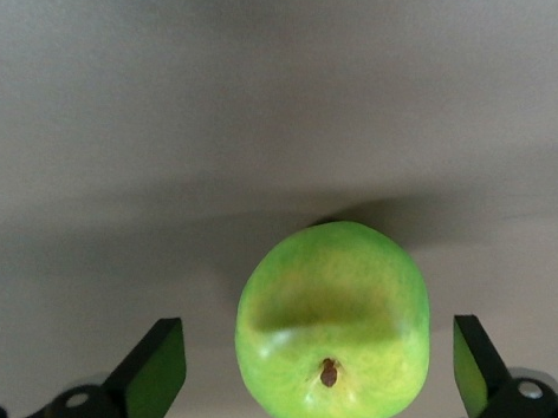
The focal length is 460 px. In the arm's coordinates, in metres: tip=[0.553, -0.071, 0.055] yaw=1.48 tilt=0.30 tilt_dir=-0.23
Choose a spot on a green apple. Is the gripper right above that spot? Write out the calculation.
Green apple: at (335, 328)
Where the gripper would land: (319, 325)
Gap right in the picture ≈ 0.006 m
Gap up in the picture ≈ 0.001 m
Picture right, in the arm's axes = (cos(yaw), sin(yaw)) = (cos(1.48), sin(1.48)) = (0.091, 0.996)
Picture up, in the arm's axes = (-sin(yaw), cos(yaw)) = (-0.996, 0.091)
Move = gap right × picture right + gap up × picture up = 0.006 × (0.091, 0.996) + 0.001 × (-0.996, 0.091) = (0.000, 0.006) m
Goal = tip + move = (0.553, -0.071) + (0.000, 0.006) = (0.553, -0.065) m
Length of the move = √(0.000² + 0.006²) = 0.006 m
Lined up (within 0.02 m)? 0.006 < 0.02, so yes
